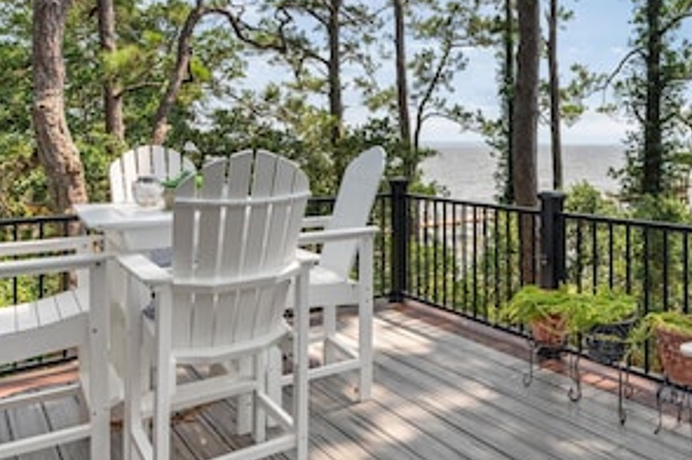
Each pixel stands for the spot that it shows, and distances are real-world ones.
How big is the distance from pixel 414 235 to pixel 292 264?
2.95m

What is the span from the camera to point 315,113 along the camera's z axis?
13.0 meters

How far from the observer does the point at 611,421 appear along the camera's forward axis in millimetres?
3170

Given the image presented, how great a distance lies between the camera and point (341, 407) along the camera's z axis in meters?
3.61

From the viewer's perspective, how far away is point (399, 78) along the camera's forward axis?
13935 mm

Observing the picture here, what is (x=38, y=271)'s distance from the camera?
9.43ft

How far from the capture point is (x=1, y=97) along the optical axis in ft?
36.5

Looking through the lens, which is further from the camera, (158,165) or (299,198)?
(158,165)

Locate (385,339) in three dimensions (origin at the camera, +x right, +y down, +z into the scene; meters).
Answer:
(0.30, 0.69, 4.67)

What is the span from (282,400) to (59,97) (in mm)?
4912

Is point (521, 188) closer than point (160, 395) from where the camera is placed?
No

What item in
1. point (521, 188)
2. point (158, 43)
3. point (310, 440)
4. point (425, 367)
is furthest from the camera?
point (158, 43)

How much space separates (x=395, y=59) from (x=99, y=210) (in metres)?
11.1

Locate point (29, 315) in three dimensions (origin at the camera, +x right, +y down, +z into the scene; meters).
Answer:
(-1.24, 0.31, 3.16)

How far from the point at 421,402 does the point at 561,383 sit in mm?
782

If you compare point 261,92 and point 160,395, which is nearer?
point 160,395

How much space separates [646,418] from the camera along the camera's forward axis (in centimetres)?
315

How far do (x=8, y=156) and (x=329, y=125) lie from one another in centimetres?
501

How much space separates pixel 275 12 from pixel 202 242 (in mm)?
11363

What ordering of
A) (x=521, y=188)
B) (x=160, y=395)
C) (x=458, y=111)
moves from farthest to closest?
(x=458, y=111) → (x=521, y=188) → (x=160, y=395)

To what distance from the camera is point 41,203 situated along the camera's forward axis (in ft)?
37.6

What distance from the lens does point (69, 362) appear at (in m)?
4.42

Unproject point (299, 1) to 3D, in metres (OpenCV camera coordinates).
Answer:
(-0.86, -4.39, 12.92)
